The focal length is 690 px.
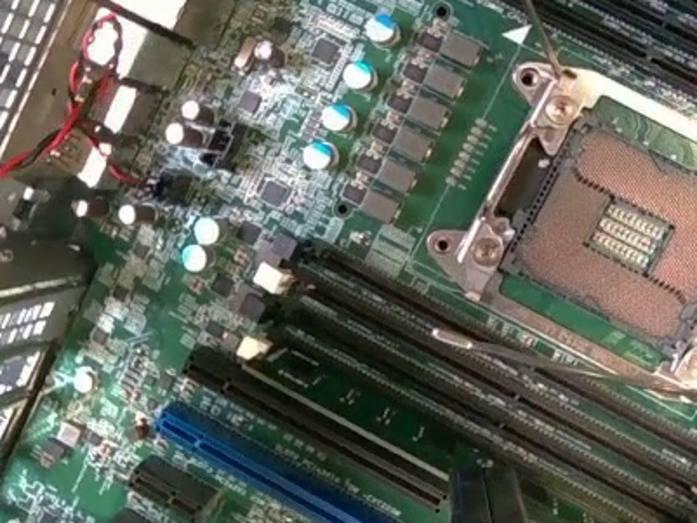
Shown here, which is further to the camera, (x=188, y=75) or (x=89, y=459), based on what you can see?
(x=89, y=459)

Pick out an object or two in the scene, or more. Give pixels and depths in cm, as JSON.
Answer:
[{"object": "bare processor socket", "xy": [626, 226], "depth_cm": 19.5}]

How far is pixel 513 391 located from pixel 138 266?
0.409ft

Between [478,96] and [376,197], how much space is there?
43mm

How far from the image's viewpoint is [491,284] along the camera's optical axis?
204 millimetres

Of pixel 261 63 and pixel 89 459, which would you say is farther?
pixel 89 459

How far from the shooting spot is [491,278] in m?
0.204

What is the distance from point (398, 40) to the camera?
0.203 metres

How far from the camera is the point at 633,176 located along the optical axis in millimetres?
192

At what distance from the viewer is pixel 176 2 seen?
7.31 inches

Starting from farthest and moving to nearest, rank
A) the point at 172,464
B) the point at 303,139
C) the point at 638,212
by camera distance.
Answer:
the point at 172,464, the point at 303,139, the point at 638,212

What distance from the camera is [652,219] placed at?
0.192 meters

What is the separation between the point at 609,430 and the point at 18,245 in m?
0.187

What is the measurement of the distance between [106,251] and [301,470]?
0.094 m

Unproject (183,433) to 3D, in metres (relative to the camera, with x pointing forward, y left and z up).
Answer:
(0.220, 0.050, -0.053)

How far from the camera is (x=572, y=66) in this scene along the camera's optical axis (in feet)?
0.630

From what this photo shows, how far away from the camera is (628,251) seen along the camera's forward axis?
0.638ft

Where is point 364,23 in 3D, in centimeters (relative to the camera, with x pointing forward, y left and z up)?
(20.5, -0.5, 7.2)
